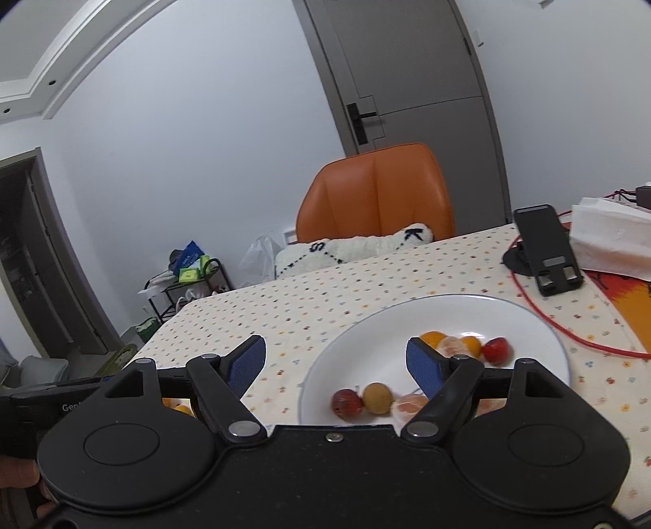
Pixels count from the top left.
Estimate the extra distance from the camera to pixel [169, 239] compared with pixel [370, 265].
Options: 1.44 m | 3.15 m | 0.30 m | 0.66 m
1.44 m
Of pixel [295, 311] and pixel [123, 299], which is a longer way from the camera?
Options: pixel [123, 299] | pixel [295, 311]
pixel [123, 299]
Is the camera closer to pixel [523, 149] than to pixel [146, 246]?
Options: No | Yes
Yes
